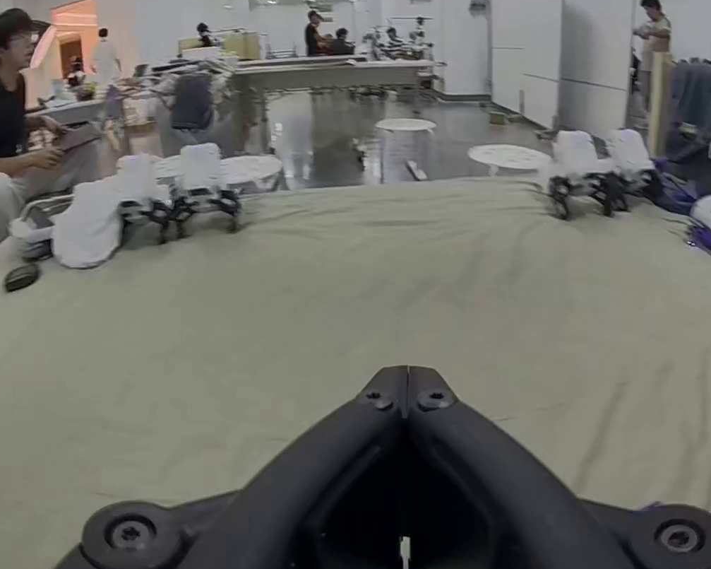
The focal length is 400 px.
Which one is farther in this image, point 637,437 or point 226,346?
point 226,346

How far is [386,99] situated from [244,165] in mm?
5264

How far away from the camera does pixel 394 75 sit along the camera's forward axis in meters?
2.07

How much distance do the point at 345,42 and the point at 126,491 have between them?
23.426ft

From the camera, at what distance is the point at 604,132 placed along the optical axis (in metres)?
2.94

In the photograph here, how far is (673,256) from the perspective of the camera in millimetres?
602

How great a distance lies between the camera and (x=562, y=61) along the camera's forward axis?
10.402 feet

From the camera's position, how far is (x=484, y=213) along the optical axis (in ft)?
2.77

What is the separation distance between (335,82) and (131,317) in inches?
75.12

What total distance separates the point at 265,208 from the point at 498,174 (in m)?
0.83

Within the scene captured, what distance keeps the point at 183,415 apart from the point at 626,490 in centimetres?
45.5

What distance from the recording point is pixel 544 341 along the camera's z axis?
1.585 ft

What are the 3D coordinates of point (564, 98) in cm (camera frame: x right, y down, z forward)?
(210.9, -181.8, 334.0)

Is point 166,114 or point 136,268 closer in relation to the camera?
point 136,268

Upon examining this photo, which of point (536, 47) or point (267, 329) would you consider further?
point (536, 47)

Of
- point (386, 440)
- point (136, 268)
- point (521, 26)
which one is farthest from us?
point (521, 26)

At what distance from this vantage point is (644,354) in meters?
0.43

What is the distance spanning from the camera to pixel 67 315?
582mm

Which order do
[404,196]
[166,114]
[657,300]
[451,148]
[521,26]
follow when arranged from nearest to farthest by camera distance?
[657,300], [404,196], [166,114], [451,148], [521,26]

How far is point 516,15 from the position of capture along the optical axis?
3710 mm

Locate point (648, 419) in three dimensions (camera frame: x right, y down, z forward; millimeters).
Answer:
(306, 167, 348)

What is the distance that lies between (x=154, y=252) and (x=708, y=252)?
113.2 cm

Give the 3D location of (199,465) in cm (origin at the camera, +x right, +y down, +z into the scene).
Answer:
(-15.8, 18.7, 36.8)
